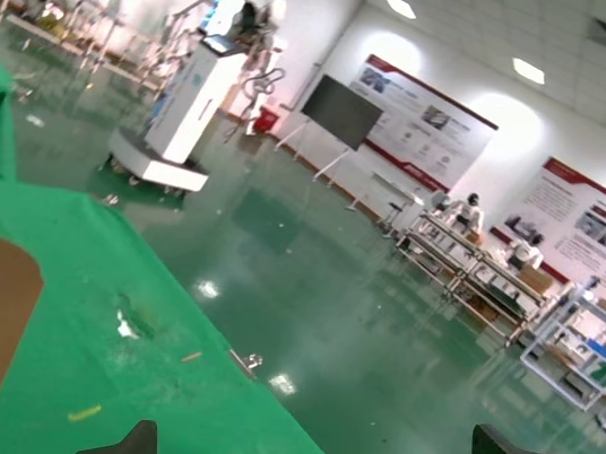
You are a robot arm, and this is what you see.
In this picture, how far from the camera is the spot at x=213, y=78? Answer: Approx. 2874mm
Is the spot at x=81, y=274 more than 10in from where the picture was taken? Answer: Yep
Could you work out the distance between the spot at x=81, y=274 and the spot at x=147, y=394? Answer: Approx. 259mm
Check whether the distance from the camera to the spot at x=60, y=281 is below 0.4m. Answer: Nope
